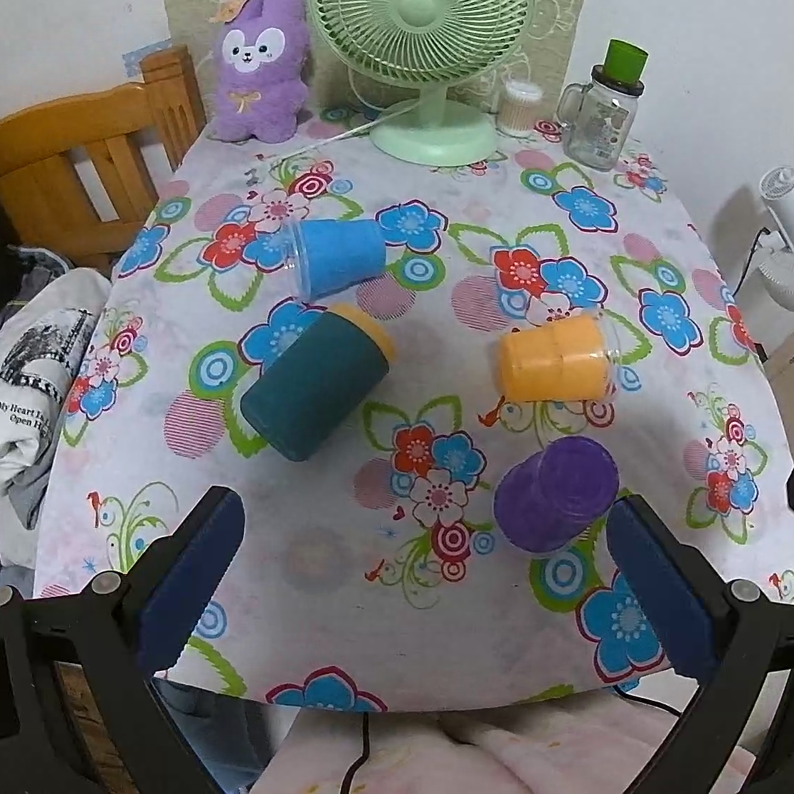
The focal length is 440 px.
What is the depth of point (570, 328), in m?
0.309
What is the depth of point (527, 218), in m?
0.465
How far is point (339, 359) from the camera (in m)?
0.293
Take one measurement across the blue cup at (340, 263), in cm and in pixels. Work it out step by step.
Physical size: about 6.2 cm
Edge pixels: (329, 219), (347, 288)
Apparent size = sqrt((347 - 329)^2 + (288 - 219)^2) = 71 px
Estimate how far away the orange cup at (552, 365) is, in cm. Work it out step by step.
Physical size: about 6.0 cm
Edge pixels: (551, 321), (554, 401)
Apparent size = sqrt((554 - 551)^2 + (401 - 321)^2) = 80 px
Depth = focal length * physical size / apparent size = 440 * 6.0 / 80 = 33.0 cm
